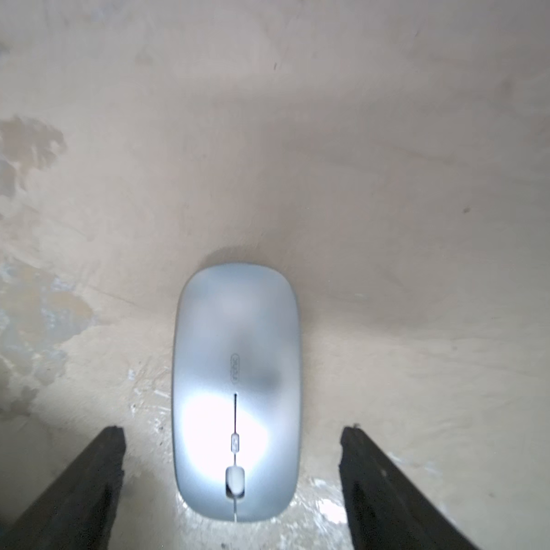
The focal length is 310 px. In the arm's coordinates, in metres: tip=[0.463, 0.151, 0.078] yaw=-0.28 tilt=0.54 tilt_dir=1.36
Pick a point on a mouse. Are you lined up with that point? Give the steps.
Mouse: at (235, 411)
Spot straight below the gripper: (237, 405)
Offset right in the picture ≈ -0.001 m
Offset up in the picture ≈ -0.002 m
Picture right, in the arm's axes = (cos(yaw), sin(yaw)) = (cos(-0.28), sin(-0.28)) = (0.961, -0.276)
Picture up, in the arm's axes = (-sin(yaw), cos(yaw)) = (0.276, 0.961)
Move = offset right × picture right + offset up × picture up = -0.001 × (0.961, -0.276) + (-0.002) × (0.276, 0.961) = (-0.002, -0.002) m
Target = tip + move = (0.463, 0.151) + (-0.002, -0.002) = (0.461, 0.149) m
Length of the move = √((-0.002)² + (-0.002)²) = 0.003 m
Lined up (within 0.02 m)? 0.003 < 0.02, so yes
